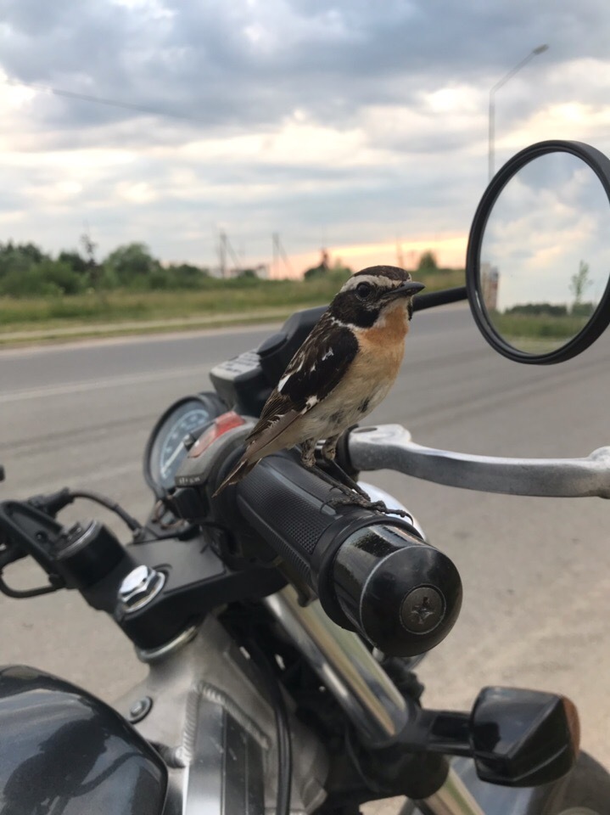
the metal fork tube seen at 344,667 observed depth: 0.76 metres.
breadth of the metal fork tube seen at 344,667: 0.04 metres.
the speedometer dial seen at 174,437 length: 0.09 metres.
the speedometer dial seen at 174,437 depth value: 0.98 metres.
